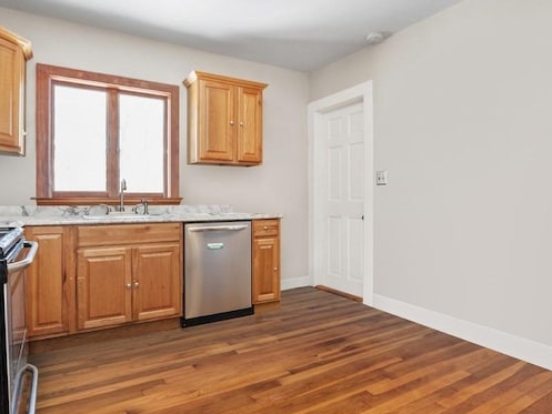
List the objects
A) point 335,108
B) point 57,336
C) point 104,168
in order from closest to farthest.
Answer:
1. point 57,336
2. point 104,168
3. point 335,108

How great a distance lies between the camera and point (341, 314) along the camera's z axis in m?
3.36

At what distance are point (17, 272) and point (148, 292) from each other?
4.49 feet

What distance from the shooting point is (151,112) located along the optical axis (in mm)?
3479

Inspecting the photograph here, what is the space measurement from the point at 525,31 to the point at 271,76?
2.45 metres

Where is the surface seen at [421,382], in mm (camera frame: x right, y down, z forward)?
(818, 987, 2147)

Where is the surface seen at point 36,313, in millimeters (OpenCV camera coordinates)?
(-1596, 708, 2443)

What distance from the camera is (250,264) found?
3.32 m

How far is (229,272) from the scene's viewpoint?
3195mm

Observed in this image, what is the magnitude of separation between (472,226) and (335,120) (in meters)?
1.97

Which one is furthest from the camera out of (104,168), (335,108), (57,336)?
(335,108)

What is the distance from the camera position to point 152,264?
113 inches

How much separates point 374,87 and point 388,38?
1.45 ft

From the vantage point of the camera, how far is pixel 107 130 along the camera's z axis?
326 cm

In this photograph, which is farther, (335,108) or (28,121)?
(335,108)

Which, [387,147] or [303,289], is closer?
[387,147]

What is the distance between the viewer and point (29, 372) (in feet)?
6.96

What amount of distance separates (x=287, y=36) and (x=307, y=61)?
696 millimetres

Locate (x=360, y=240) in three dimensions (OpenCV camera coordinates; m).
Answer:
(0.88, 0.34, 3.91)

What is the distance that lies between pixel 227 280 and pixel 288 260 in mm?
1261

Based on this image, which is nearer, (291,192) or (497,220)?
(497,220)

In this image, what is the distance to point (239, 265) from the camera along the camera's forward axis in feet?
10.7

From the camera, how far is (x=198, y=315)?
10.00 feet
